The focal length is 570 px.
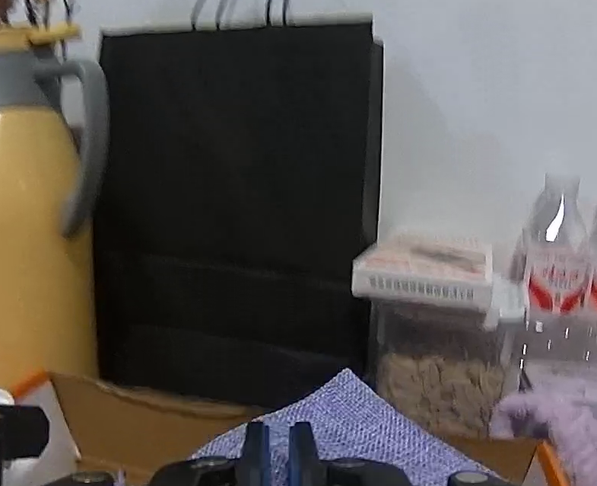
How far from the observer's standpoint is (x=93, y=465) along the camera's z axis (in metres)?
0.359

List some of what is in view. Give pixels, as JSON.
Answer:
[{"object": "purple knitted cloth", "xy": [338, 423]}]

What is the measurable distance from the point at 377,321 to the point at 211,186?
0.175 metres

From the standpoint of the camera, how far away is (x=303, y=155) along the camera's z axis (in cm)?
43.4

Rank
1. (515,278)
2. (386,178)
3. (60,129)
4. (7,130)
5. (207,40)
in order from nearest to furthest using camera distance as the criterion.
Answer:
(7,130) < (60,129) < (207,40) < (515,278) < (386,178)

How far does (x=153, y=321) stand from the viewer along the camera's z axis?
493mm

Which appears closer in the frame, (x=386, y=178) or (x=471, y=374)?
(x=471, y=374)

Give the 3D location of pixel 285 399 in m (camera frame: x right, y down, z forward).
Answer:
(-0.010, 0.130, 0.459)

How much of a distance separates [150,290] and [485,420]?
30.6 centimetres

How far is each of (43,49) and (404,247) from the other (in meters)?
0.324

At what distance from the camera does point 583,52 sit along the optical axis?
1.534 feet

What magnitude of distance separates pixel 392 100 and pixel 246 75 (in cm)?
15.3

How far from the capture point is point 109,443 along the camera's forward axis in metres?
0.358

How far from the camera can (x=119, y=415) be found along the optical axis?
1.152 feet

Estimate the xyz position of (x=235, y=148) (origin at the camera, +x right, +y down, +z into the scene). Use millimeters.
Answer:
(-51, -78, 456)

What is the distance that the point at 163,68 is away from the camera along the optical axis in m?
0.468

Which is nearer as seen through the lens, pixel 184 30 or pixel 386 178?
pixel 184 30

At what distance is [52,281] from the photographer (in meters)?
0.379
